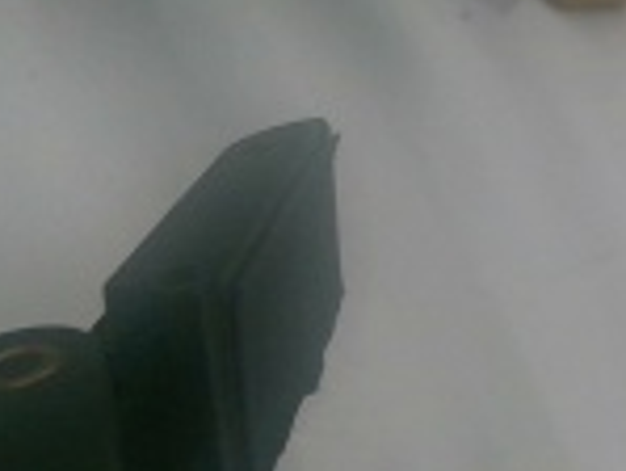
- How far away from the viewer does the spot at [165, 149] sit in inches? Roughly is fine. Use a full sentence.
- The camera depth at the spot at [165, 149] is 6 in.
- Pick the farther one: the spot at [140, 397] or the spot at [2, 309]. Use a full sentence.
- Between the spot at [2, 309] and the spot at [140, 397], the one that lies farther from the camera is the spot at [2, 309].
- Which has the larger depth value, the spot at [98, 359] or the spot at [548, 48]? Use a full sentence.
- For the spot at [98, 359] versus the spot at [548, 48], the deeper object is the spot at [548, 48].
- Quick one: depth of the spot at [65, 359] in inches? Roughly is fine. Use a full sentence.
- Measured from the camera, the spot at [65, 359] is 3 in away.
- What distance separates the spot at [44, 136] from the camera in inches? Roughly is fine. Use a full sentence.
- The camera sees the spot at [44, 136] at a depth of 6 in.
